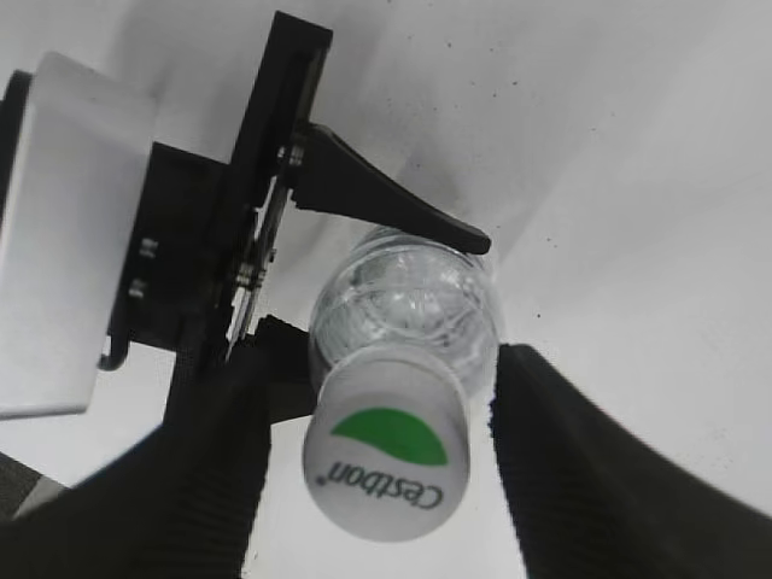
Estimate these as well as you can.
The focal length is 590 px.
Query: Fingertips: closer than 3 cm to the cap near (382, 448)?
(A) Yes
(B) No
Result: A
